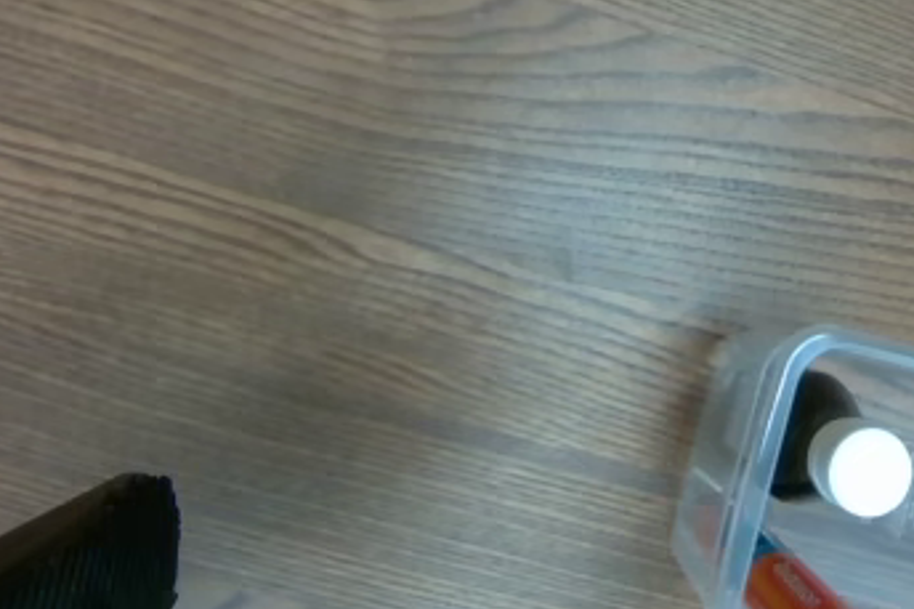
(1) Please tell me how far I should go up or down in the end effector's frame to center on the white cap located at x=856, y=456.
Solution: down: 4.9 in
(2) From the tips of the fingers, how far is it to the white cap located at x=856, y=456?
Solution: 8.5 in
